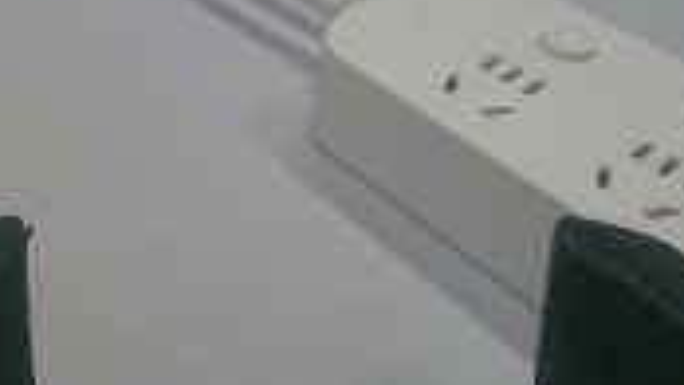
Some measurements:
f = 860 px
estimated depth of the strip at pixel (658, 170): 19.6 centimetres.
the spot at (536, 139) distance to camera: 19.8 centimetres.
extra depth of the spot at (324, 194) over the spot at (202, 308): 3.1 centimetres.
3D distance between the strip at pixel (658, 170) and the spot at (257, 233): 8.9 centimetres.
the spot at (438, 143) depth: 20.2 centimetres.
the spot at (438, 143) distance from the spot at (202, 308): 6.5 centimetres.
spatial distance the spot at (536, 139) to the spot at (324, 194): 5.4 centimetres.
